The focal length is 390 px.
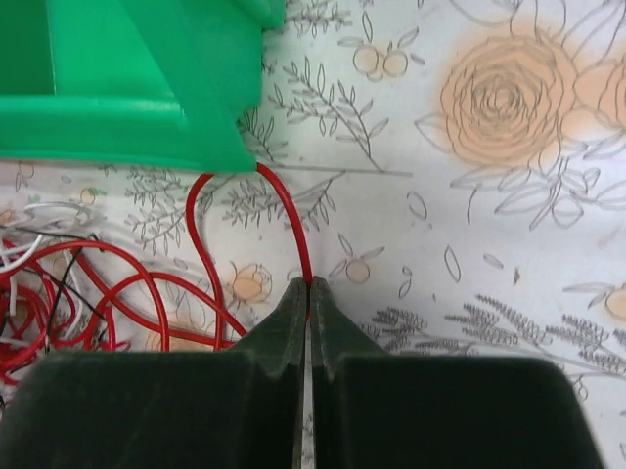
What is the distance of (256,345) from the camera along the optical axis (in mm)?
82

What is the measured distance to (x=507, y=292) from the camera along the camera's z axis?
0.442ft

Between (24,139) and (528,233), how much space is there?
179mm

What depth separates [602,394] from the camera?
132 millimetres

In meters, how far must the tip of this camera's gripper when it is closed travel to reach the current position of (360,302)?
0.021

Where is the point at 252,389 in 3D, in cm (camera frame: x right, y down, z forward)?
(-0.6, 1.4, 3.6)

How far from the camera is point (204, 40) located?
99mm

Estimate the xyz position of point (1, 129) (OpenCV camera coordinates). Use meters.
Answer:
(-0.109, -0.038, 0.133)

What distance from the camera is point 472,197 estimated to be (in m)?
0.132

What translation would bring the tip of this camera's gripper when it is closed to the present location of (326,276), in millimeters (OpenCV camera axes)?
(6, -4, 4)

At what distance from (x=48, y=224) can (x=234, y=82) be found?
135 millimetres

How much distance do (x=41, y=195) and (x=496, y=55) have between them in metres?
0.209

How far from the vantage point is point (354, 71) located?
13.6 centimetres

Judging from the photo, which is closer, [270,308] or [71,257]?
[270,308]

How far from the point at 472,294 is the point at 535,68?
0.077 m

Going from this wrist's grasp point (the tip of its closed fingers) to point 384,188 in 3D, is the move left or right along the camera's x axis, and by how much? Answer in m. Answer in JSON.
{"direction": "right", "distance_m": 0.027}

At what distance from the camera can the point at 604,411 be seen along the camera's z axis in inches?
5.21

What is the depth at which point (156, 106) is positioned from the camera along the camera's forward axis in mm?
111

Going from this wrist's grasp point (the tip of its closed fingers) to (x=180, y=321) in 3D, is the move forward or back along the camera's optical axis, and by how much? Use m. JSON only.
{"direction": "forward", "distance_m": 0.028}

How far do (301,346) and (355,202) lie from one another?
0.075 metres

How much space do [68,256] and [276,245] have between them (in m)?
0.112

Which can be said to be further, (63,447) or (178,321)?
(178,321)

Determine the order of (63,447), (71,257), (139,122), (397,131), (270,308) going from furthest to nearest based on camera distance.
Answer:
1. (71,257)
2. (270,308)
3. (397,131)
4. (139,122)
5. (63,447)

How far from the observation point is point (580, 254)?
0.413 ft

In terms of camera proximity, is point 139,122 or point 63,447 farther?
point 139,122

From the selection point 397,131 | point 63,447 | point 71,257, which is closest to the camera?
point 63,447

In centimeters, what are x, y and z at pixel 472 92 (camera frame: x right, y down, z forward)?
(5.3, -4.9, 12.7)
